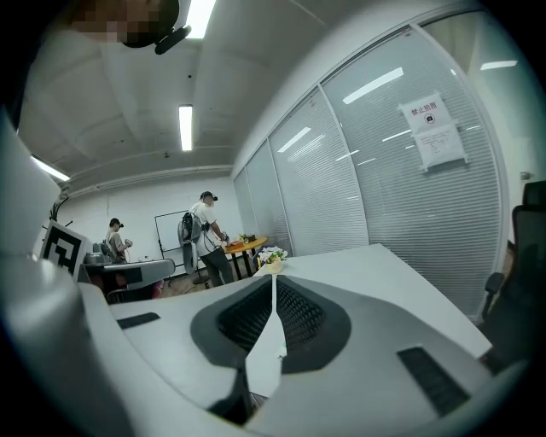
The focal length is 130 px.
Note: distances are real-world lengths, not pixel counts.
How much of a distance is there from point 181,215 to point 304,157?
3641 millimetres

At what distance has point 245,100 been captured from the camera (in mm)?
2304

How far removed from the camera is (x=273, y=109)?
5.641 ft

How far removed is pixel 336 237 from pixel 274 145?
1627mm

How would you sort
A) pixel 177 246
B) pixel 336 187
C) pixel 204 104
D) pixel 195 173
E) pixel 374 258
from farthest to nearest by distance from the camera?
pixel 195 173, pixel 177 246, pixel 204 104, pixel 336 187, pixel 374 258

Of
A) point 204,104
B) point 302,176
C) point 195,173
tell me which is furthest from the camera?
point 195,173

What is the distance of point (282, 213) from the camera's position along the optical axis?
82.93 inches

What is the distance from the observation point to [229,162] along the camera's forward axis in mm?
3996

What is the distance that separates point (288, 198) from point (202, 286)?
9.175 ft

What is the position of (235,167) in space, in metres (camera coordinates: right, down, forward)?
(-1.144, -1.383, 3.596)

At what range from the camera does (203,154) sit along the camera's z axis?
3.74 meters

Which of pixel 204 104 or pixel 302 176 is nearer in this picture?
pixel 302 176

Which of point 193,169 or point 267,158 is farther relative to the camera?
point 193,169

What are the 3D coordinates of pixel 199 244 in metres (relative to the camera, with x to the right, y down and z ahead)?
(-1.098, 0.436, 1.697)

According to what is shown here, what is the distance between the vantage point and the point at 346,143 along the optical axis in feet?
3.28

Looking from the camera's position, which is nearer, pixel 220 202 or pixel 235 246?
pixel 235 246

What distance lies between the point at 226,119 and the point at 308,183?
2.92 m

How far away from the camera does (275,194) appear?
2.18 meters

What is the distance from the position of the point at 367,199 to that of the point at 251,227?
296.3 centimetres

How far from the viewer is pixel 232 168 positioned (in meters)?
3.90

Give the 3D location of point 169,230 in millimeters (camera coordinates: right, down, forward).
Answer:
(-2981, 438, 3048)

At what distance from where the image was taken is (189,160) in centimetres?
351.5

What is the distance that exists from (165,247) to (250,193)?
9.318 ft
